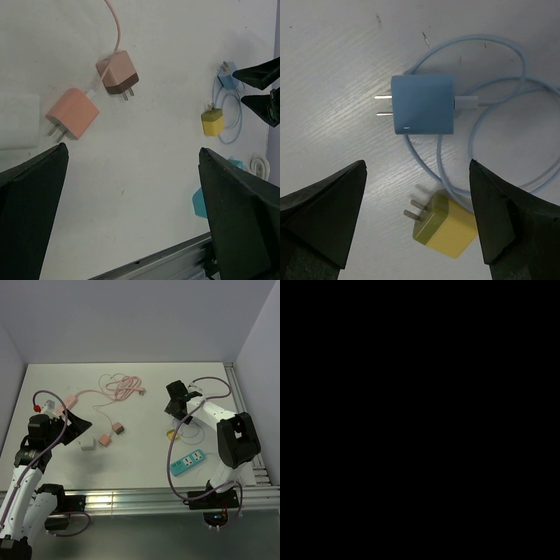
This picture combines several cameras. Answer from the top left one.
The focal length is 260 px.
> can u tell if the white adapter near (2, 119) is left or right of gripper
left
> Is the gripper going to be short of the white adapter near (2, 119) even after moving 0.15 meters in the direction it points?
no
